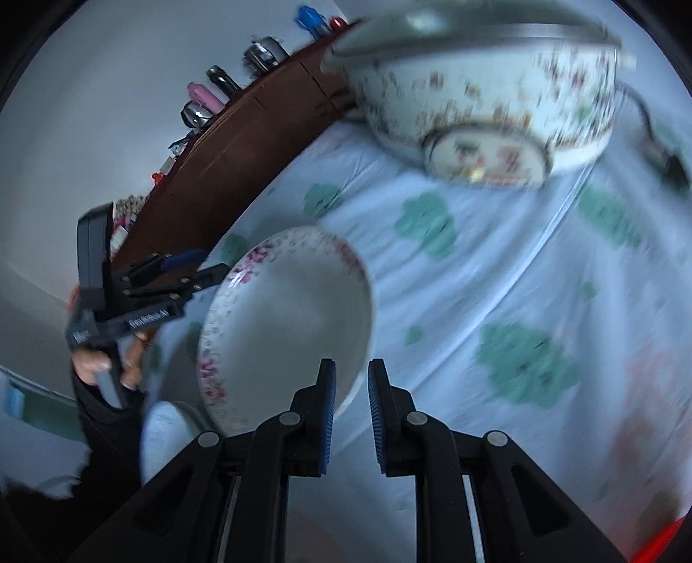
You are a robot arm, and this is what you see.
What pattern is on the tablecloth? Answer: green flower-like shapes
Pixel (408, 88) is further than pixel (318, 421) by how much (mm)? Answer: 45 mm
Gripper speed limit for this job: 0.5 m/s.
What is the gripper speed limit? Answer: 0.5 m/s
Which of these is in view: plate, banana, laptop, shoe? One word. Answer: plate
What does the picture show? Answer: A gripper is over a table with a pale cloth, a floral-rimmed oval-looking plate and a large decorated pot, while a hand holds another gripper at the left.
